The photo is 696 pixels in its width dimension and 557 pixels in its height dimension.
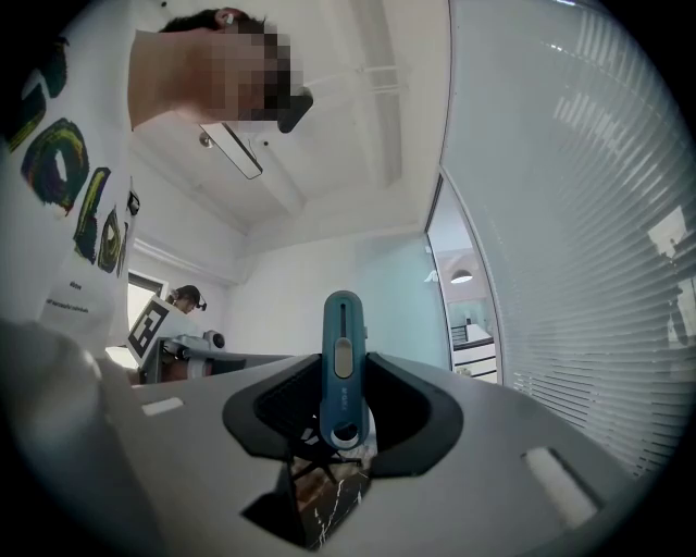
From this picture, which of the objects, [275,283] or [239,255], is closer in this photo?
[275,283]

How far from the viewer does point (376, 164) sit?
203.1cm

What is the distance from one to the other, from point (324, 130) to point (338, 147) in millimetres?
311

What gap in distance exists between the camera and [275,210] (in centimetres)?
272.1

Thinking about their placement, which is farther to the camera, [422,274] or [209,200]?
[209,200]

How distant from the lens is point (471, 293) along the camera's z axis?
10.343 feet

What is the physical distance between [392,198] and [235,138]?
2082 millimetres

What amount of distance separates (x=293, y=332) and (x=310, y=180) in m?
2.262

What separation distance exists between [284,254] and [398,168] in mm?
2194

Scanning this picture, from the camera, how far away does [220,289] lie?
2.398 metres

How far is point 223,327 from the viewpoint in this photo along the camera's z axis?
2.270 m

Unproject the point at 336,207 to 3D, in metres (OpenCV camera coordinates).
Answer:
(-0.182, -1.064, 2.457)

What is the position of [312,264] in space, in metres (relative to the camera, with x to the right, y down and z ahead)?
(-0.474, -0.138, 2.154)

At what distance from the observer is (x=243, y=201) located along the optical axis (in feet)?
7.954

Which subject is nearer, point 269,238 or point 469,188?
point 469,188

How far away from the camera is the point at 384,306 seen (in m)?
1.754

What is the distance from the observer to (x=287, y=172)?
7.119 feet
